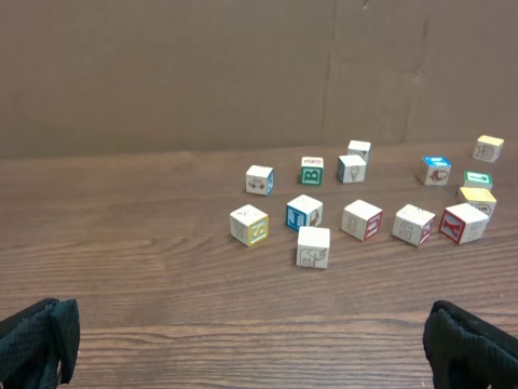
From the numbered cube at 248,217, is the gripper toward the left or right edge of the image?
Options: right | left
left
Looking at the picture, would you say the numbered cube at 248,217 is left or right of the lettered cube at 413,222?
Options: left | right
left
